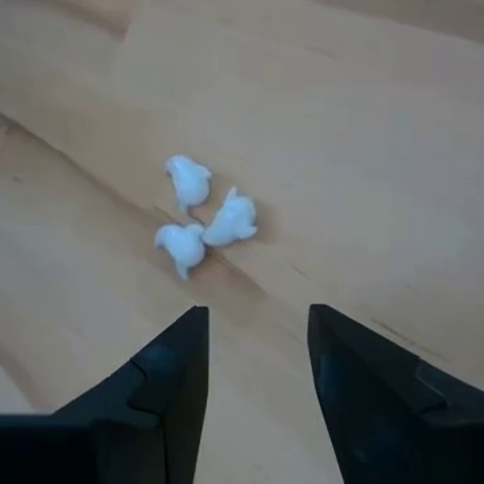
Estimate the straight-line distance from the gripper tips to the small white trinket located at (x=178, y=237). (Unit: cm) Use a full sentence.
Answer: From the end effector fingertips to the small white trinket located at (x=178, y=237) it is 8.9 cm.
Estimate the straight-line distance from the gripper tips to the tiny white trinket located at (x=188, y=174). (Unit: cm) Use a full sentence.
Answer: From the end effector fingertips to the tiny white trinket located at (x=188, y=174) it is 9.7 cm.
